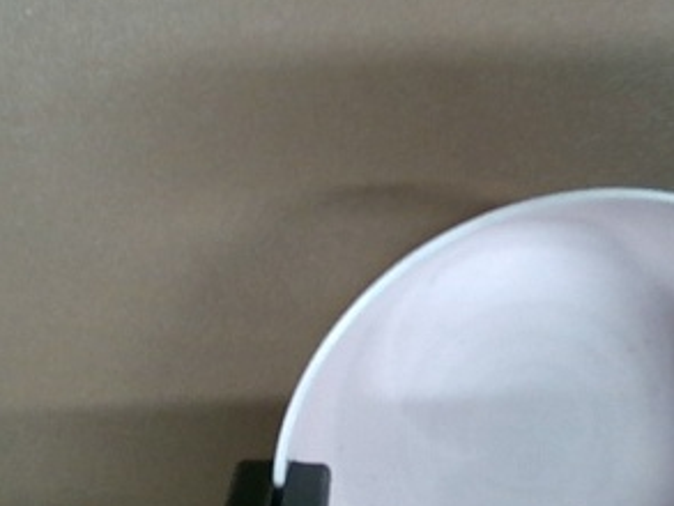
By my estimate, point (x=334, y=484) is 190 mm from the camera.
The camera is separated from point (x=231, y=279) by 189 mm.
From the lens, point (x=415, y=465) is about 197 mm away.
Point (x=93, y=125) lies at roughly 181 mm from the camera.
By my estimate, point (x=633, y=304) is 189 mm from the camera.
In the real scene, point (x=334, y=484) and point (x=633, y=304) are separated by 74 mm, point to point.
